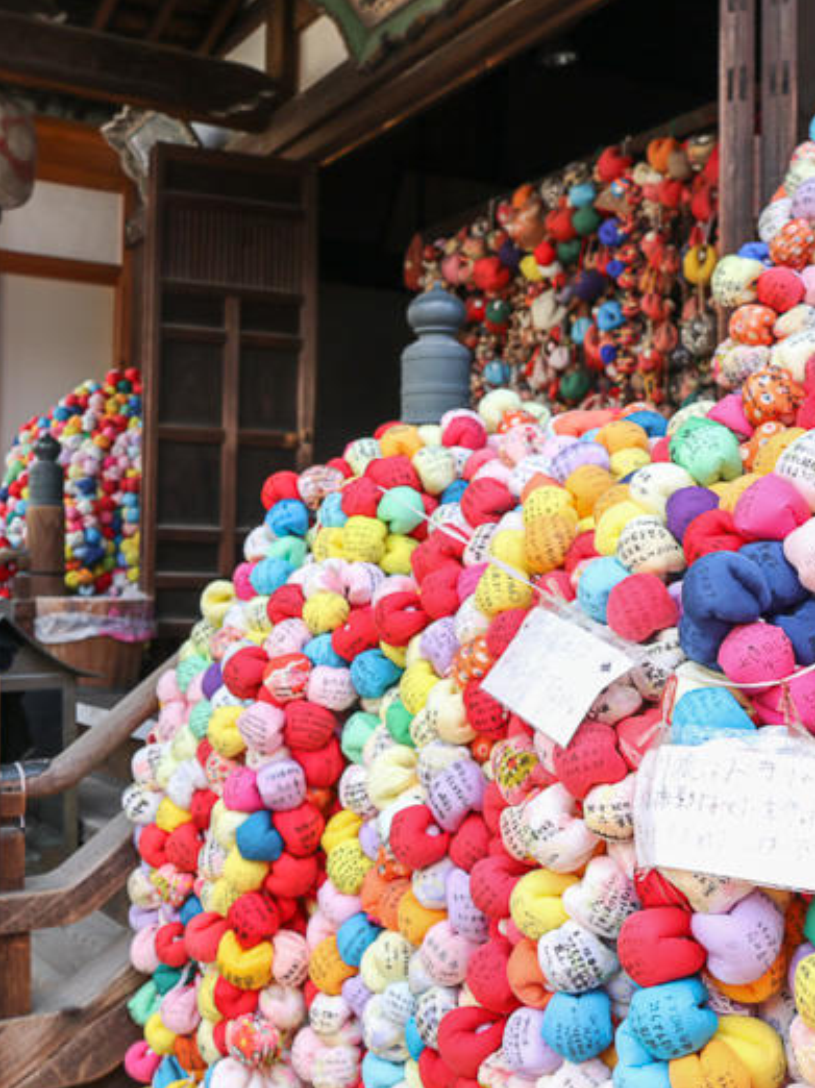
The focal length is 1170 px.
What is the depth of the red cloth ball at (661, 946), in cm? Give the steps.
Edges: (616, 951), (705, 951)
Real span ≈ 7.7 cm
Apparent span = 705 - 616 = 89 px
Depth = focal length · real span / apparent span = 1170 · 7.7 / 89 = 101.2 cm
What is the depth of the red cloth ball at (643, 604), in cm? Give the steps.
Edges: (605, 610), (679, 610)
Real span ≈ 7.4 cm
Apparent span = 679 - 605 = 74 px
Depth = focal length · real span / apparent span = 1170 · 7.4 / 74 = 117.0 cm
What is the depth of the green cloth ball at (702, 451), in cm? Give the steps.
Edges: (669, 452), (742, 452)
Real span ≈ 8.0 cm
Apparent span = 742 - 669 = 73 px
Depth = focal length · real span / apparent span = 1170 · 8.0 / 73 = 128.2 cm
